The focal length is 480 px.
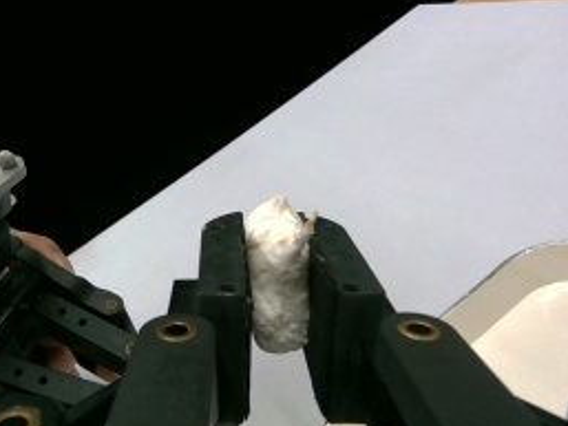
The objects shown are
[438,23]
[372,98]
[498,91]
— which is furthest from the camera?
[438,23]

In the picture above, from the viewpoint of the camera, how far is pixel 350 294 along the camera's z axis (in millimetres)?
76

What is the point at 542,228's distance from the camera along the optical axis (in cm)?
25.1

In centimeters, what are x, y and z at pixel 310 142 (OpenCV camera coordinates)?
(2.2, -6.2, 42.8)

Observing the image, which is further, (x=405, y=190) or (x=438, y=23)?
(x=438, y=23)

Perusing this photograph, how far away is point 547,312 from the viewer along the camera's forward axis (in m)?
0.21

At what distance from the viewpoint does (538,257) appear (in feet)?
0.72

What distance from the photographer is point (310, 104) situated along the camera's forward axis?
492 millimetres

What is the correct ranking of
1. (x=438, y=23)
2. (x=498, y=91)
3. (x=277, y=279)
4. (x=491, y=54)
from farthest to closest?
(x=438, y=23) > (x=491, y=54) > (x=498, y=91) > (x=277, y=279)

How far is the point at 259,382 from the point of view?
0.25 m

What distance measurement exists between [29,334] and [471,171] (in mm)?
259

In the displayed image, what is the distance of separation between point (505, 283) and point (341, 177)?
0.16 metres

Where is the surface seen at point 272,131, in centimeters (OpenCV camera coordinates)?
(-1.2, -8.1, 48.3)

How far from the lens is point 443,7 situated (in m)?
0.52

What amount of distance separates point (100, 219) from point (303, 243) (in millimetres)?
990

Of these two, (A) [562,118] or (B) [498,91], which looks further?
(B) [498,91]

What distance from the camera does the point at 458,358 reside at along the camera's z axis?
0.207ft

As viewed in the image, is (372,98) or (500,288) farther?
(372,98)

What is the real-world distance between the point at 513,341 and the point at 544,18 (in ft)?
1.00

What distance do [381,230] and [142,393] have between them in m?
0.26

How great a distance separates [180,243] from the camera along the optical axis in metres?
0.40

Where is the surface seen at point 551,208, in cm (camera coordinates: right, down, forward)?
(13.3, -0.2, 25.8)

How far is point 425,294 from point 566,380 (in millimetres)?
73
